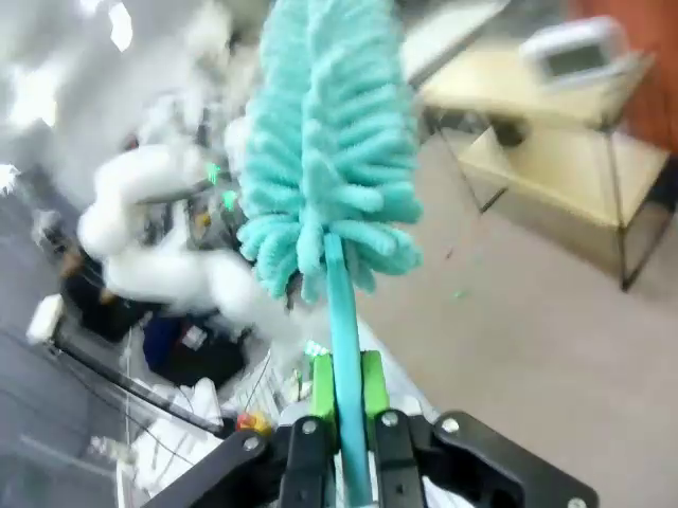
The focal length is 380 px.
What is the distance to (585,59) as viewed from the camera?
0.367 meters

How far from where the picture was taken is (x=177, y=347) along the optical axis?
2.125 meters

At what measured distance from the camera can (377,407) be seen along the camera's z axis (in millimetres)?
124

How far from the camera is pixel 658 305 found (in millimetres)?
471

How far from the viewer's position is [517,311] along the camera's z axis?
0.646 metres

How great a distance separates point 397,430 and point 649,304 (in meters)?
0.621

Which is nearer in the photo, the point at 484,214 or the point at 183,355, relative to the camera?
the point at 484,214

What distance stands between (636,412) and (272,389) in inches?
36.73

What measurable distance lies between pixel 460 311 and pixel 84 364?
65.3 centimetres

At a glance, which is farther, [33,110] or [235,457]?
[33,110]

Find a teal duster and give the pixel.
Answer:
(328, 148)

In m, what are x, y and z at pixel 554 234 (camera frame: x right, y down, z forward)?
(0.434, -0.054, 0.691)

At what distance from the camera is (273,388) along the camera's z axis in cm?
107.5

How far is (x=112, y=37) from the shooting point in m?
2.976

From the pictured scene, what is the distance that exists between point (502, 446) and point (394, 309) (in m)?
0.741

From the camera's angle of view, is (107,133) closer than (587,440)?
No

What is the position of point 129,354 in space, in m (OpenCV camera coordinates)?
(-2.336, 1.032, 3.726)

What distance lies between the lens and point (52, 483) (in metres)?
1.723
